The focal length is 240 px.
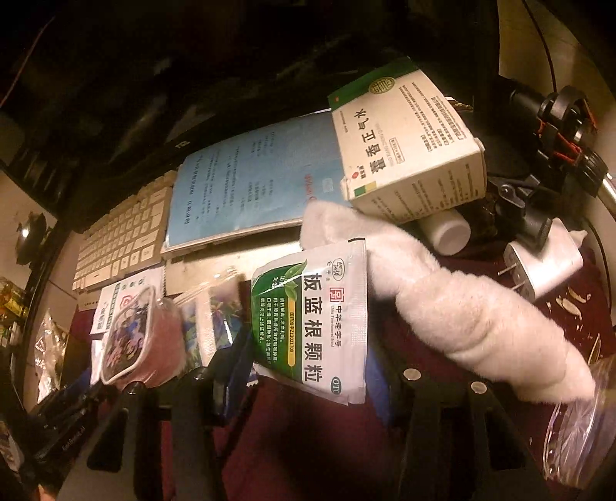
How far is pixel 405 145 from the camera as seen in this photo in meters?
0.094

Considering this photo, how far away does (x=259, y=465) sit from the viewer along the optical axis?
101 mm

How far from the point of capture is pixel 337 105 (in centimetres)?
13.0

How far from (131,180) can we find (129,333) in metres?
0.219

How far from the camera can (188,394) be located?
65 mm

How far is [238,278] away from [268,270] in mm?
61

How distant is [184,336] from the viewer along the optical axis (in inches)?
6.02

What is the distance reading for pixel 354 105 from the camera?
0.120 meters

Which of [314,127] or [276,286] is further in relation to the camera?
[314,127]

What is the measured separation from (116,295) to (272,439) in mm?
254

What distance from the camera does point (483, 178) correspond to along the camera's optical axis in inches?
3.28

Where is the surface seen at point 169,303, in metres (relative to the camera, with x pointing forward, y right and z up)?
(0.158, -0.103, -0.028)

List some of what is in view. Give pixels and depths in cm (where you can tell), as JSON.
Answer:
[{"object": "pink trinket pouch", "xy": [142, 338], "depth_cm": 12.8}, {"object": "rolled white fluffy towel", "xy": [473, 319], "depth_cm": 7.7}, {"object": "clear plastic bag", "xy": [577, 436]}, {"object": "green-and-white herbal granule sachet", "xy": [311, 324], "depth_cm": 10.8}, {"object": "white plug adapter", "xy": [546, 266]}, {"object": "small white bottle", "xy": [446, 232], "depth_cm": 11.2}]

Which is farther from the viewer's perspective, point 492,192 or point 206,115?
point 206,115

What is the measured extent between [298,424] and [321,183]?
0.153 metres

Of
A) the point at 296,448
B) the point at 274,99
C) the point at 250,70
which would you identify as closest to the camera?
the point at 296,448

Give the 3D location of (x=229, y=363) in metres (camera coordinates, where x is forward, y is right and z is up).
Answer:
(0.086, -0.030, -0.039)

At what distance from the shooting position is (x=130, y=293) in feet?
0.698
